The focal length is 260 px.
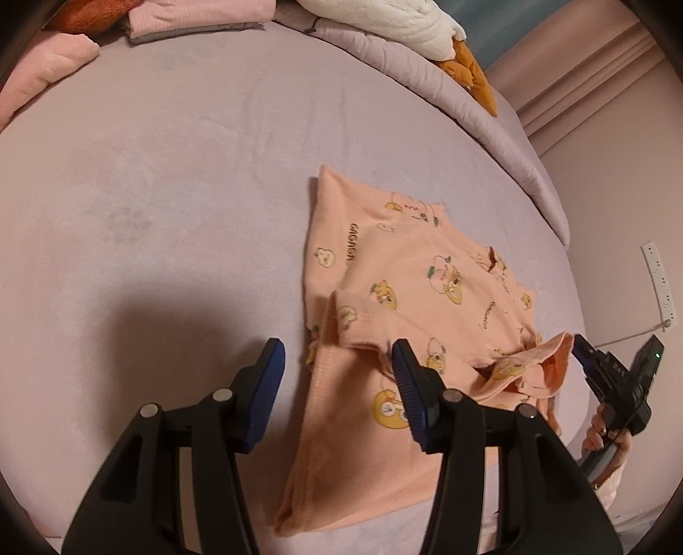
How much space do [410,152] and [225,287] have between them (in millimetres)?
287

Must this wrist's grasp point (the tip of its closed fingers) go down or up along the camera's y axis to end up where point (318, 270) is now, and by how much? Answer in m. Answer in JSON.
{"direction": "up", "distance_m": 0.040}

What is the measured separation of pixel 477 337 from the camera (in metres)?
0.21

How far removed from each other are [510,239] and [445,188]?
0.576ft

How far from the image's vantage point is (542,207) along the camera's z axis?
2.055 ft

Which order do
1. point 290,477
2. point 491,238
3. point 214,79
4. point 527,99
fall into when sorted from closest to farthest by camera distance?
point 290,477
point 214,79
point 491,238
point 527,99

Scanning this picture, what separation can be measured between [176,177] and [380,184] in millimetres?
181

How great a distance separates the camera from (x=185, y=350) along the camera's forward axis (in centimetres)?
11.1

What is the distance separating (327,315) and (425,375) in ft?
0.20

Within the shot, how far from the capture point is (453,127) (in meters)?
0.47

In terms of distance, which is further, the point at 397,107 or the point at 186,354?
the point at 397,107

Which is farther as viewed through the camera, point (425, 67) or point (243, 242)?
point (425, 67)

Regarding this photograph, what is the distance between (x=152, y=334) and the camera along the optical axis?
104 millimetres

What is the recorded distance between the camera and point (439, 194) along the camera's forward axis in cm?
29.9

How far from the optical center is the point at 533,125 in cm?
101.7

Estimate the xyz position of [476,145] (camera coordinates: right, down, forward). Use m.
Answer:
(0.317, -0.318, 0.504)

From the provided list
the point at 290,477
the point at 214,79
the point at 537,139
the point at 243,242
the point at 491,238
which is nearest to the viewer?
the point at 290,477

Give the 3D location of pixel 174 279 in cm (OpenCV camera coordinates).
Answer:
(-9.0, 0.0, 12.0)

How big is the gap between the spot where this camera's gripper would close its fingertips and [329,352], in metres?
0.007

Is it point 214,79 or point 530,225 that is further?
point 530,225

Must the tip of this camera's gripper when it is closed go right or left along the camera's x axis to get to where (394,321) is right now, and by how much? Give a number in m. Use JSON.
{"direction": "right", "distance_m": 0.029}

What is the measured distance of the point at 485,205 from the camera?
37.5cm

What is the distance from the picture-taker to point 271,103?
0.695ft

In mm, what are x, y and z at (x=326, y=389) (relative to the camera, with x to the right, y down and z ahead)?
(-8, 56, 125)

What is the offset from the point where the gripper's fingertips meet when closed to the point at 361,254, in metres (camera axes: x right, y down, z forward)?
(0.013, -0.052, 0.044)

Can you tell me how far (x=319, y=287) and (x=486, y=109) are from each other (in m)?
0.86
